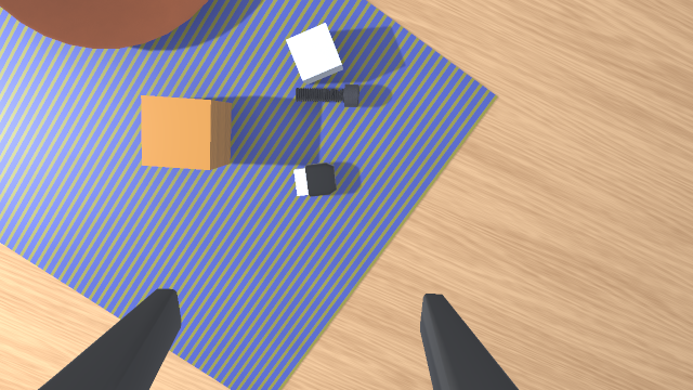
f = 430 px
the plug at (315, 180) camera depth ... 36 centimetres
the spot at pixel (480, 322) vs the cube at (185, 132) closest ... the cube at (185, 132)
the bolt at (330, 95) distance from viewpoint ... 36 centimetres
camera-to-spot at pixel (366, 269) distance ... 39 centimetres
